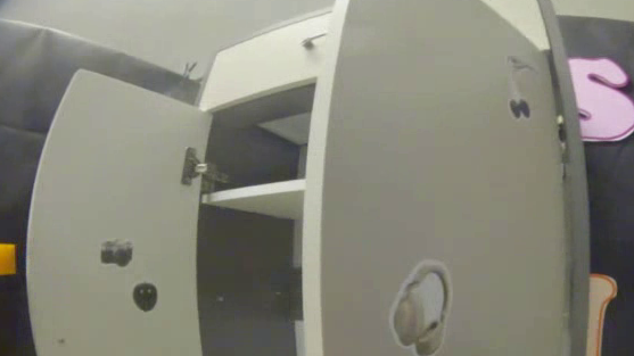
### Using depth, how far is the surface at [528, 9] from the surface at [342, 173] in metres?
The straight-line distance between the surface at [528, 9] and the surface at [342, 173] is 0.408 m.

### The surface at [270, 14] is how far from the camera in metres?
Measured from the camera, the surface at [270, 14] is 1.518 m away.

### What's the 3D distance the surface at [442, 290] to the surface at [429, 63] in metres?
The actual distance between the surface at [442, 290] and the surface at [429, 63] is close to 0.153 m.

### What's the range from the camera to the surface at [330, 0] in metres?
The surface at [330, 0] is at a depth of 1.467 m.

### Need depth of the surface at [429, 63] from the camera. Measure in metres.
The estimated depth of the surface at [429, 63] from the camera is 0.210 m.

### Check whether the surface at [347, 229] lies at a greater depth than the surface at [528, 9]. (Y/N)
N

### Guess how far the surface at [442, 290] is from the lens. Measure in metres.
The distance from the camera to the surface at [442, 290] is 0.173 m.

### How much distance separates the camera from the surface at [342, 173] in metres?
The z-distance from the camera to the surface at [342, 173] is 0.158 m.

